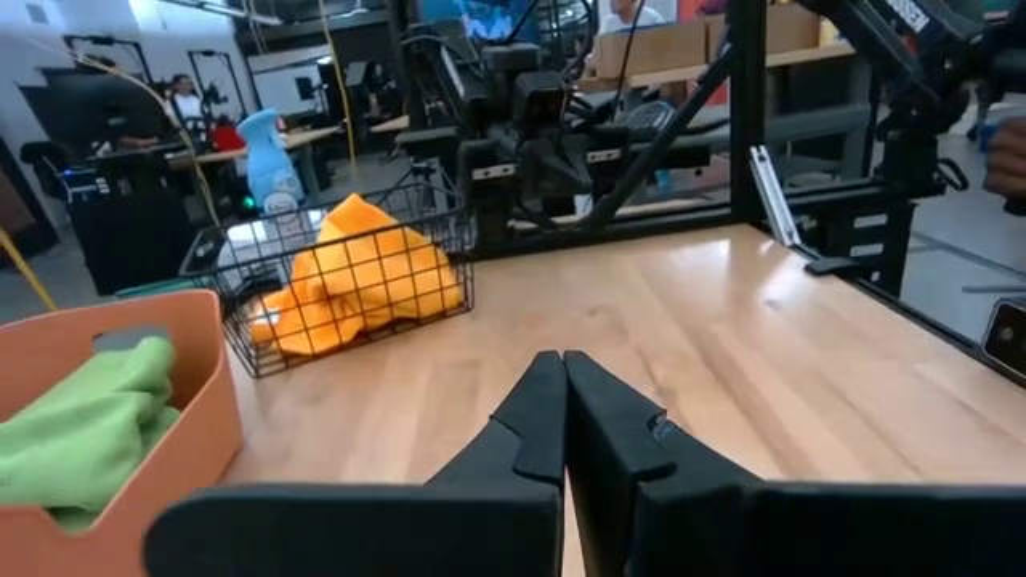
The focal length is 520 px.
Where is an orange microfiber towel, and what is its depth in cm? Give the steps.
Location: (375, 279)
Endpoints: (264, 298), (431, 241)
Size in pixels = √((431 - 264)² + (298 - 241)²) = 176 px
Physical size ≈ 19.2 cm
Distance from the camera = focal length × physical size / size in pixels = 520 × 19.2 / 176 = 56.7 cm
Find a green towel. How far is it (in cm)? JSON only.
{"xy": [80, 438], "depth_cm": 29.9}
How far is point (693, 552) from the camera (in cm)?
4.5
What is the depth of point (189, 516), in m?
0.034
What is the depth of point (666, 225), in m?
0.757
